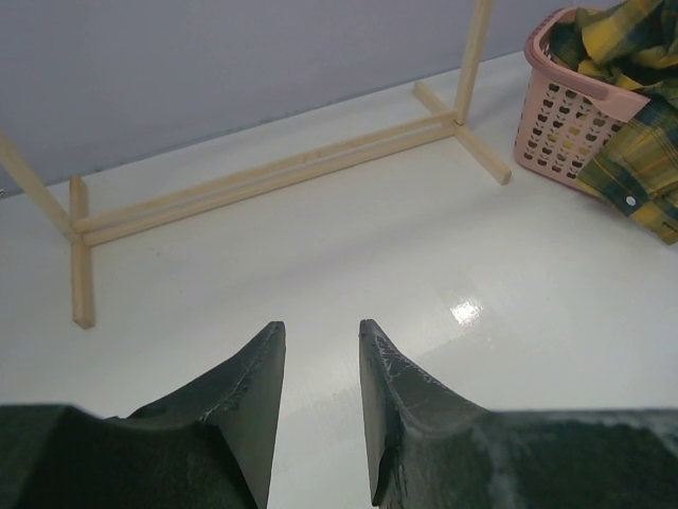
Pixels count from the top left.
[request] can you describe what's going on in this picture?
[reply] a dark two-fingered gripper reaches in over a shiny white surface. behind it is the base of a light wooden frame with two uprights, and at the top right a pink plastic basket holds some plaid clothing that spills over the side.
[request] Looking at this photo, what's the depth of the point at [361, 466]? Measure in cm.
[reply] roughly 38.9 cm
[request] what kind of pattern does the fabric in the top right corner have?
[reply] it has a plaid pattern in yellow and dark green.
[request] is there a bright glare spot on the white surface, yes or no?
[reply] yes
